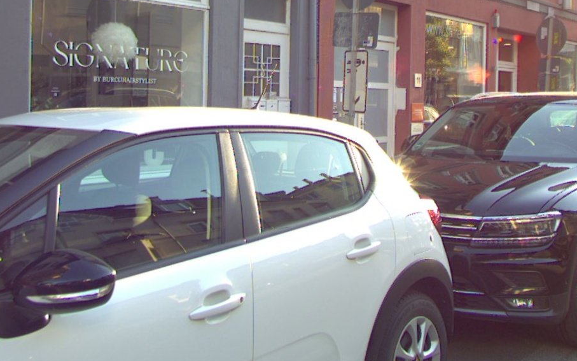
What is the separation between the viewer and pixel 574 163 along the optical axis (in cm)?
447

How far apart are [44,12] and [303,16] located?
5409 mm

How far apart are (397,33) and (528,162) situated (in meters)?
7.14

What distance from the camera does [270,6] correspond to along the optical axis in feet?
30.3

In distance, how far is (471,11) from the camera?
12.5 m

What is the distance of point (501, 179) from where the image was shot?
421 cm

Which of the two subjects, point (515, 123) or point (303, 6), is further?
point (303, 6)

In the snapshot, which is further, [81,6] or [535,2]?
[535,2]

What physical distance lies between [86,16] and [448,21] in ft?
23.7

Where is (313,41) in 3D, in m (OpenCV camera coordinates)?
(0.34, -1.91, 8.92)

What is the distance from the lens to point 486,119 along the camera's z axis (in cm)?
633

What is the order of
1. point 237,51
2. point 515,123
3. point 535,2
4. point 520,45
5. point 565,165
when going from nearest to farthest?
point 565,165, point 515,123, point 237,51, point 535,2, point 520,45

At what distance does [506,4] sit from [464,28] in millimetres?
1025

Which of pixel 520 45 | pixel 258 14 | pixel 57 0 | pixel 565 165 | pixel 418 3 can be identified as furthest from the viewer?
pixel 520 45

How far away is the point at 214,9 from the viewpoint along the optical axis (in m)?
7.63

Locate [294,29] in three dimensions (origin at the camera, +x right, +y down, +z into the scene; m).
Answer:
(0.09, -2.07, 8.86)

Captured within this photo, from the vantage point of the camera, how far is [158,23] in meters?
8.87

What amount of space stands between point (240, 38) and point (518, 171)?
451 cm

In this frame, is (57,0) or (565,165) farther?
(57,0)

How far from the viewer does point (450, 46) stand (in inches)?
785

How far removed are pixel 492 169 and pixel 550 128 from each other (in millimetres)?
2963

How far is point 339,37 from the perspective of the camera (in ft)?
20.5

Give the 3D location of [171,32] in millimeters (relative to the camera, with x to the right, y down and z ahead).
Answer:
(-1658, -2009, 8675)
